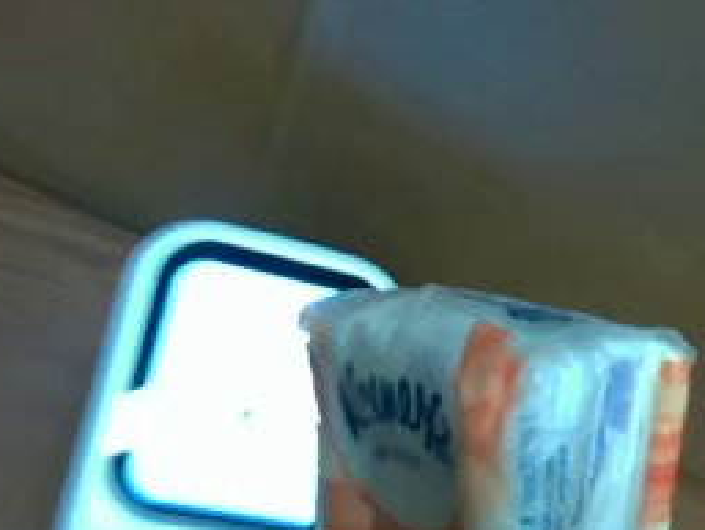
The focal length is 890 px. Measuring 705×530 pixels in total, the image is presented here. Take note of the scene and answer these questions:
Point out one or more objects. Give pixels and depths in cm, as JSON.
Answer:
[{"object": "packet", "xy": [486, 509], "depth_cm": 8.5}, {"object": "scanner", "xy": [215, 438], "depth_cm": 27.0}]

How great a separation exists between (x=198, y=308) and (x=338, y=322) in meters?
0.177

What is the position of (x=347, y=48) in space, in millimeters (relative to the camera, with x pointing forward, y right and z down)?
(298, 0, -69)

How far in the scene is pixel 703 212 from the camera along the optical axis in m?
0.287

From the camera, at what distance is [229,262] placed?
287 mm

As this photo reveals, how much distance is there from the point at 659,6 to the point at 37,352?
25.0 cm

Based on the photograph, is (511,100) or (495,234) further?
(495,234)

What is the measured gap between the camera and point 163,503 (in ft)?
0.857

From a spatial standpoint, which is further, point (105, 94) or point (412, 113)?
point (105, 94)

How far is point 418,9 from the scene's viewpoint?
27.7 centimetres

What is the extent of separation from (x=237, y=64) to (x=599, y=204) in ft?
0.433

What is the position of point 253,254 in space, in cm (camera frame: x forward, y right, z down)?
(28.9, -2.9, -0.3)

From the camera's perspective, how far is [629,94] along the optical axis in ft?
0.879

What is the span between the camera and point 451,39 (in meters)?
0.280

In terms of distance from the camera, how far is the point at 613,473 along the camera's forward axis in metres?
0.096

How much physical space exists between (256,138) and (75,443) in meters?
0.127

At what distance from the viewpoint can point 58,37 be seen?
34.4 cm

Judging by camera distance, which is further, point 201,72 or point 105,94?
point 105,94
